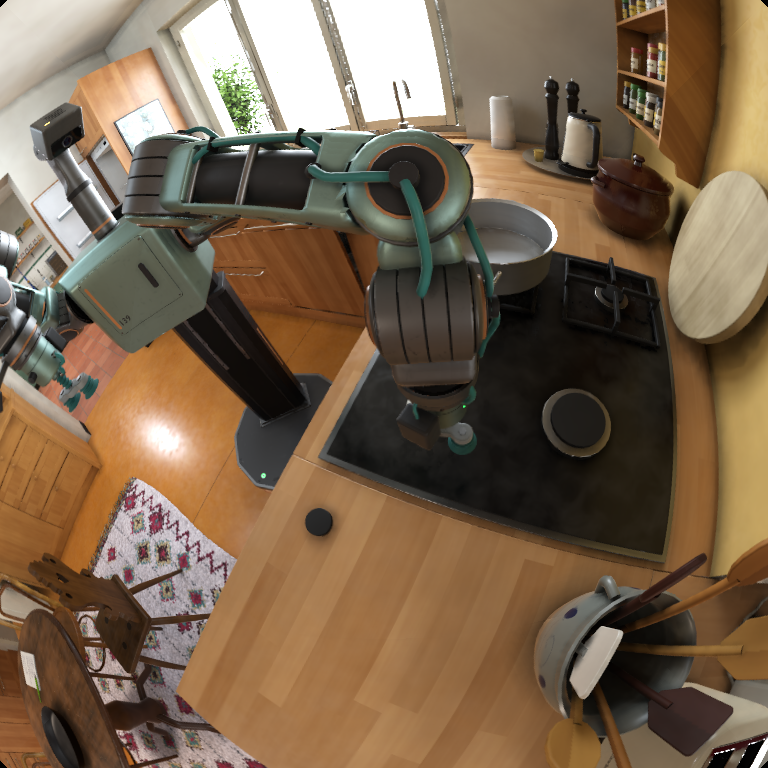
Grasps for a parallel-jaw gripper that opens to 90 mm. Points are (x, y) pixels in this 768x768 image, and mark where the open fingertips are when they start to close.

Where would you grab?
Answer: [[597, 309], [636, 311]]

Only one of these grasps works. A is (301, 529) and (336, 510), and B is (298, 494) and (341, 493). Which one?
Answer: A

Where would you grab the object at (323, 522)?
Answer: [[293, 522], [346, 524]]

